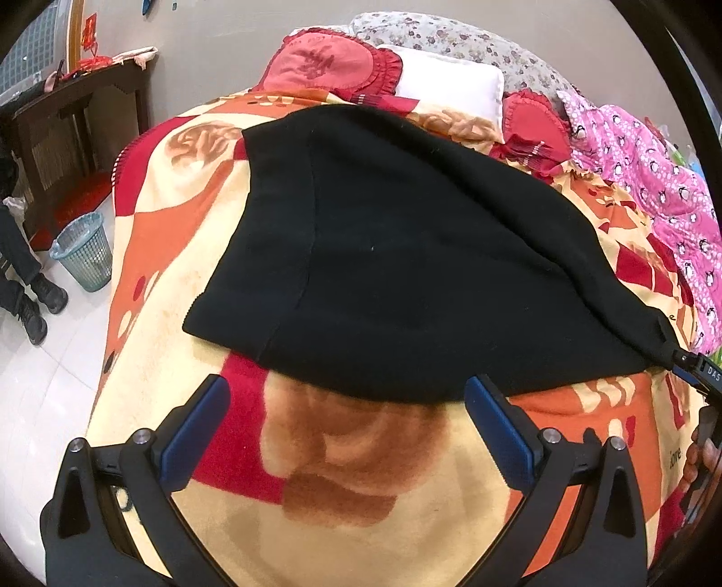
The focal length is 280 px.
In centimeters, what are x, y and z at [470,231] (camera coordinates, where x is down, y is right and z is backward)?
(-5.4, 10.4, -21.3)

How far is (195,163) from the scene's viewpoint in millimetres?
331

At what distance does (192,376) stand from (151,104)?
1.777m

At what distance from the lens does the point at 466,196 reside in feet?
0.729

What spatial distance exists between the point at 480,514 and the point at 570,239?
25.6 cm

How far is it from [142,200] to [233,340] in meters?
0.373

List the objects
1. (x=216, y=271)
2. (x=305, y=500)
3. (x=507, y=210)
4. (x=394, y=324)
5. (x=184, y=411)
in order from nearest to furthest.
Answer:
1. (x=184, y=411)
2. (x=305, y=500)
3. (x=394, y=324)
4. (x=216, y=271)
5. (x=507, y=210)

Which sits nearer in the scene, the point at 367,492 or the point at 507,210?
the point at 367,492

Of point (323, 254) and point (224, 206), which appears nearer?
point (323, 254)

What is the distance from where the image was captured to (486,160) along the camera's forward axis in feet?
0.716

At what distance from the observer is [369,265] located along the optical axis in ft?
0.605

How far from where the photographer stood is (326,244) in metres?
0.192

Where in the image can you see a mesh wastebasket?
[83,257]

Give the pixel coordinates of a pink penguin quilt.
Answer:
(654,180)

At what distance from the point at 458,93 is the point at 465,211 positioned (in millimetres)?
619

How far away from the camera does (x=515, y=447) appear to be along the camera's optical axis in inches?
2.55

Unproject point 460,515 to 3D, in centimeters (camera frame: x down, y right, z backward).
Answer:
(11.5, 6.0, -10.3)

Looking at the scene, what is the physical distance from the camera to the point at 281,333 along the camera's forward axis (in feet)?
0.454

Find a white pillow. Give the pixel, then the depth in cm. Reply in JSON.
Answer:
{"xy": [451, 86], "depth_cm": 55.9}

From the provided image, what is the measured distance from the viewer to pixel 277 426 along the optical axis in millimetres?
128
